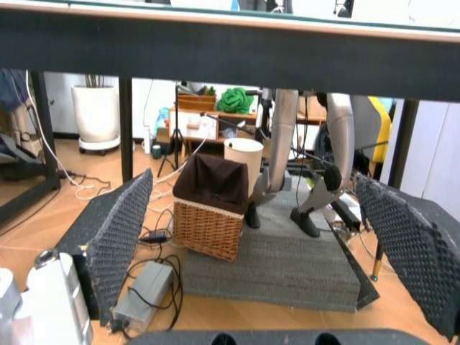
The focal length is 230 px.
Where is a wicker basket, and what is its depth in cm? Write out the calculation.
Position in the image: (208, 230)
Edge pixels: (174, 222), (239, 238)
Apparent size = √((239 - 174)² + (238 - 222)²) = 67 px
Real size ≈ 28.7 cm
Distance from the camera = focal length × real size / apparent size = 230 × 28.7 / 67 = 98.5 cm
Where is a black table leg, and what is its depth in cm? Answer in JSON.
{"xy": [125, 159], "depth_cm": 98.0}
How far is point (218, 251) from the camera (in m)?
1.04
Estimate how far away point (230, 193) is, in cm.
136.5
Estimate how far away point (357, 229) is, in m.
1.32
